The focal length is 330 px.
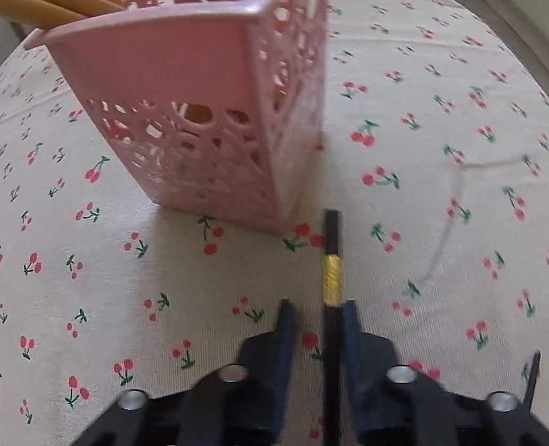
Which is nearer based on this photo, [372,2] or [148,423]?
[148,423]

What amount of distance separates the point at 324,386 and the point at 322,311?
0.096 feet

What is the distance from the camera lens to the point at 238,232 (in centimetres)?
14.4

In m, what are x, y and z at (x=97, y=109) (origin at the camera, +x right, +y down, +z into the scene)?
(-0.056, -0.035, 0.088)

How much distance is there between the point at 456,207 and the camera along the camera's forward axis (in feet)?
0.452

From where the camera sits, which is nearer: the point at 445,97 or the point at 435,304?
the point at 435,304

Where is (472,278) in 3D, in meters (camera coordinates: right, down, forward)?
(0.085, 0.024, 0.122)

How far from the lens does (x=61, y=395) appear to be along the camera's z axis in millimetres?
117

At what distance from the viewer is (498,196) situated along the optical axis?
0.138 metres

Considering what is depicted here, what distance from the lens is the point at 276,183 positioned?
106 millimetres

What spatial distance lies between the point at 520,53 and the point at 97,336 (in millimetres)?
971

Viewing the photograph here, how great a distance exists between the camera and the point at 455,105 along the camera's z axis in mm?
166

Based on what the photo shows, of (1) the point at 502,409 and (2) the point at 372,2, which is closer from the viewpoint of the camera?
(1) the point at 502,409

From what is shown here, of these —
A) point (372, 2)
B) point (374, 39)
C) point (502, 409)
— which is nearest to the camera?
point (502, 409)

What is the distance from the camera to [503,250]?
0.412 ft

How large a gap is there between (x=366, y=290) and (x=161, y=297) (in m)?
0.086

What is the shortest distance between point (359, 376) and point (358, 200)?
0.283ft

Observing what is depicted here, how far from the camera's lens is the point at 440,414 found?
0.057 metres

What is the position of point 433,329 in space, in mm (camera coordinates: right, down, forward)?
(63, 43, 116)

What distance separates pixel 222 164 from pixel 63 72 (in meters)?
0.060

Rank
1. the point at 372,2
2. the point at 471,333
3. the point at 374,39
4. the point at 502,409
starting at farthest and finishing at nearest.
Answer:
the point at 372,2 → the point at 374,39 → the point at 471,333 → the point at 502,409

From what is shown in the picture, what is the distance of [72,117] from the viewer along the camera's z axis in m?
0.197

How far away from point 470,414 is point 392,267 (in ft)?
0.247
